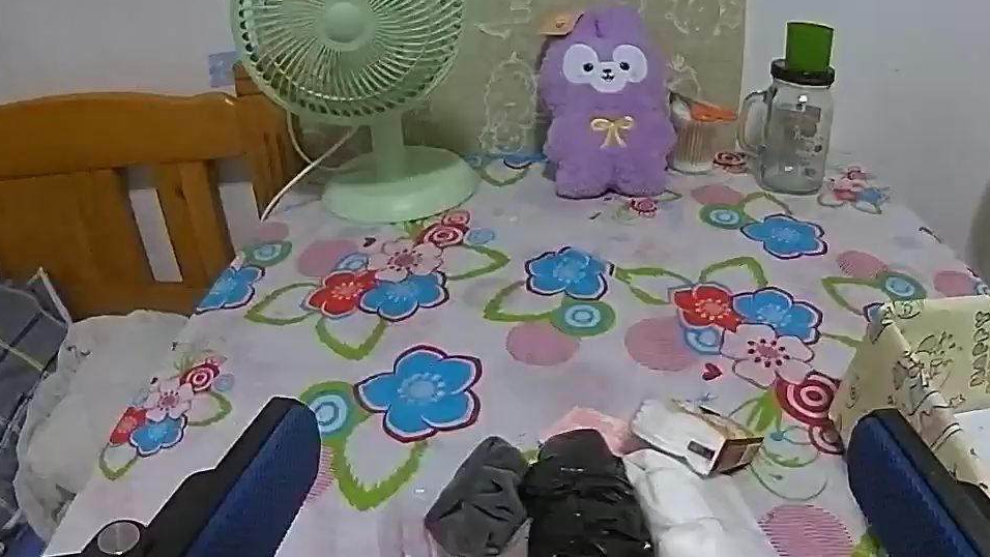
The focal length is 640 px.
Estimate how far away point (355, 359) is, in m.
0.42
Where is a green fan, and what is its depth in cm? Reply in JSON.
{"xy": [346, 13], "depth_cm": 47.7}
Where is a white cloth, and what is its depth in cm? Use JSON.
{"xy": [715, 551], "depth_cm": 23.2}
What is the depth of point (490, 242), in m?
0.58
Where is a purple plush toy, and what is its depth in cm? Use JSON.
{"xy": [611, 136], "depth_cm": 64.8}
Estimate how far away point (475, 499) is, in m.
0.26
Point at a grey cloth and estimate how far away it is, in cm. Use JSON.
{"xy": [472, 519], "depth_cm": 25.6}
